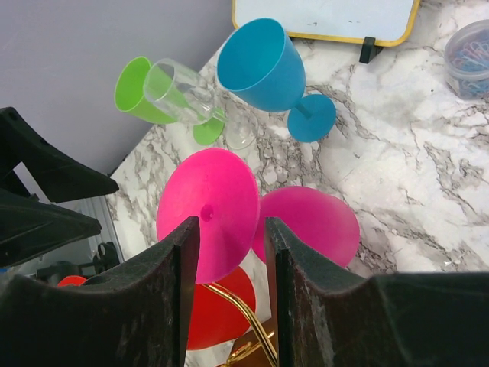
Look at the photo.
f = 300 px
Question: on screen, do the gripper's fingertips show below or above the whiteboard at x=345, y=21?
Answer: Below

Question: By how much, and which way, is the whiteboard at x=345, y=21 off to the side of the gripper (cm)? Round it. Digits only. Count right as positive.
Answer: 14

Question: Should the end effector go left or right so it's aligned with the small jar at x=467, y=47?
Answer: right

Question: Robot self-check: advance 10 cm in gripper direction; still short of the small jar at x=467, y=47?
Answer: Yep

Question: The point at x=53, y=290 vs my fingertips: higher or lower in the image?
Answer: Lower

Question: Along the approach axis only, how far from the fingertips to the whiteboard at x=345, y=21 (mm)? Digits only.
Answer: 338

